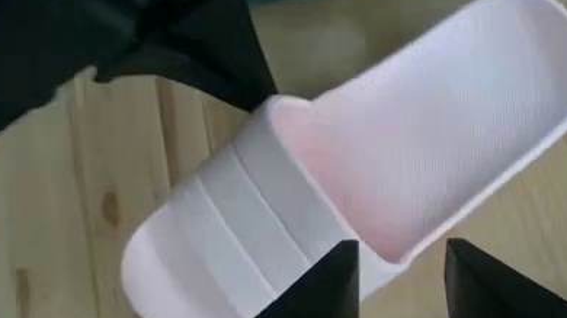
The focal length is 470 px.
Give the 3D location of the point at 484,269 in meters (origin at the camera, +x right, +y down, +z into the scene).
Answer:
(0.037, 0.020, 0.082)

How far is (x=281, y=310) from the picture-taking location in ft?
0.234

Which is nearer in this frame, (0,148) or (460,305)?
(460,305)

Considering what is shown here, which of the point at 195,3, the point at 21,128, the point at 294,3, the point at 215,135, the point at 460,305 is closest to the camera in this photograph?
the point at 460,305

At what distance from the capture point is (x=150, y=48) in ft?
0.647

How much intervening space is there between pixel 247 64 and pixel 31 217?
398 mm

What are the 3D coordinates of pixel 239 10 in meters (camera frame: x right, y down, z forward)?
(-0.017, -0.060, 0.201)

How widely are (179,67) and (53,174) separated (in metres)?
0.366

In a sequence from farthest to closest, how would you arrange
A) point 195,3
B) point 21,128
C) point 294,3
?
point 21,128 > point 294,3 > point 195,3

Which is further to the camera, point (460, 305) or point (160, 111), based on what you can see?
point (160, 111)

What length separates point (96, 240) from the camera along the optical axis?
48.8cm

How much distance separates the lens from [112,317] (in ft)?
1.540

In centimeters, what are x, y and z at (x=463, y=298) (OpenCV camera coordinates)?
(3.5, 2.7, 8.6)

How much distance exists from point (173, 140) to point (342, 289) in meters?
0.417

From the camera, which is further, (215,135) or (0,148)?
(0,148)

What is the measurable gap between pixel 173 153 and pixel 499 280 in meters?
0.423

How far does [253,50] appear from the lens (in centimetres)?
21.1

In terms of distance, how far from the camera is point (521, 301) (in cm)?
6.8

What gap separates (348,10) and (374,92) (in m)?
0.096

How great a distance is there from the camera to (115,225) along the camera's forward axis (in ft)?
1.588

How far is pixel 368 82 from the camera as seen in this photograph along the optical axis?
0.728 feet

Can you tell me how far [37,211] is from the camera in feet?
1.690
